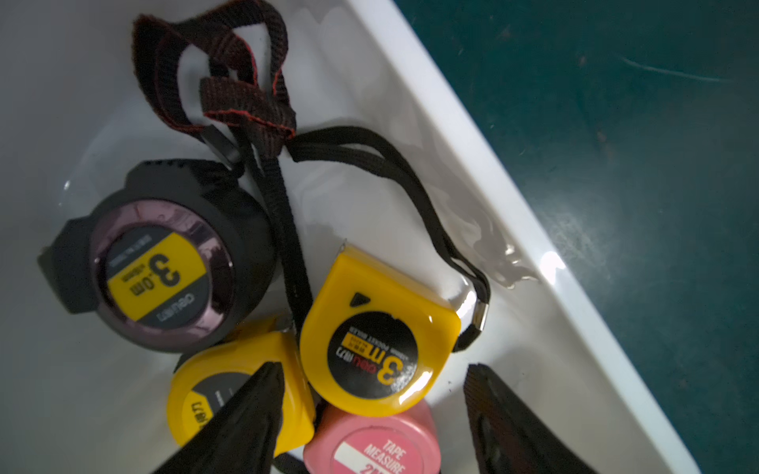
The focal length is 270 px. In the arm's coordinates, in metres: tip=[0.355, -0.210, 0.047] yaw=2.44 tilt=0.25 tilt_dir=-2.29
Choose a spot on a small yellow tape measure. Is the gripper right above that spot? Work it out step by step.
Small yellow tape measure: pixel (380, 328)
Spot straight below the gripper: (375, 362)
Gap right in the picture ≈ 0.001 m
Gap up in the picture ≈ 0.013 m
Picture right, in the arm's axes = (cos(yaw), sin(yaw)) = (cos(2.44), sin(2.44)) = (-0.764, 0.645)
Picture up, in the arm's axes = (-sin(yaw), cos(yaw)) = (-0.645, -0.764)
Move = gap right × picture right + gap up × picture up = 0.001 × (-0.764, 0.645) + 0.013 × (-0.645, -0.764) = (-0.009, -0.009) m
Target = tip + move = (0.355, -0.210) + (-0.009, -0.009) = (0.346, -0.219) m
Length of the move = √((-0.009)² + (-0.009)²) = 0.013 m
Lined up (within 0.02 m)? 0.013 < 0.02, so yes
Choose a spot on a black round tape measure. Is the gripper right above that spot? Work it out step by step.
Black round tape measure: pixel (167, 260)
Spot straight below the gripper: (375, 362)
Gap right in the picture ≈ -0.068 m
Gap up in the picture ≈ 0.042 m
Picture right, in the arm's axes = (cos(yaw), sin(yaw)) = (cos(2.44), sin(2.44)) = (-0.764, 0.645)
Picture up, in the arm's axes = (-sin(yaw), cos(yaw)) = (-0.645, -0.764)
Move = gap right × picture right + gap up × picture up = -0.068 × (-0.764, 0.645) + 0.042 × (-0.645, -0.764) = (0.025, -0.076) m
Target = tip + move = (0.355, -0.210) + (0.025, -0.076) = (0.380, -0.286) m
Length of the move = √(0.025² + (-0.076)²) = 0.080 m
Lined up (within 0.02 m)? 0.080 ≥ 0.02, so no
